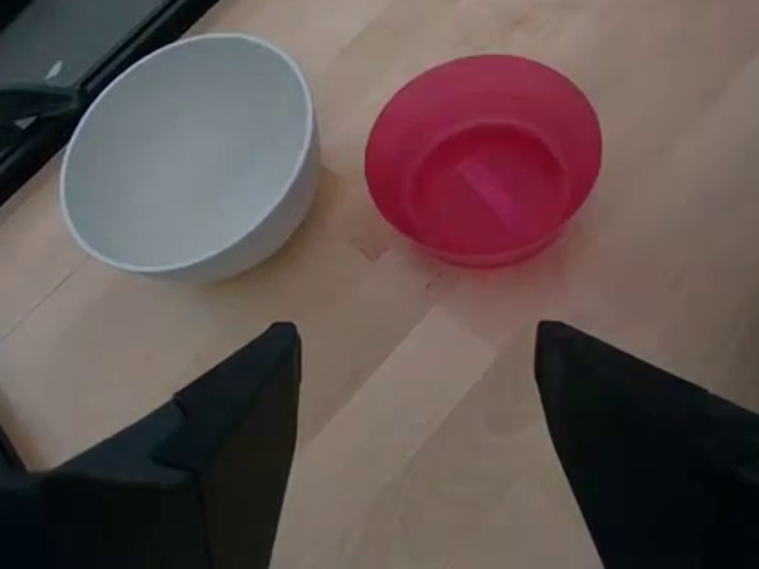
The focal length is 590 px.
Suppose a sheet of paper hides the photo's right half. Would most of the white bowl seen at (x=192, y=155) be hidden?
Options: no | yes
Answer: no
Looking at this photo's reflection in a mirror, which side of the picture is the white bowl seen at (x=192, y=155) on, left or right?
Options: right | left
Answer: right
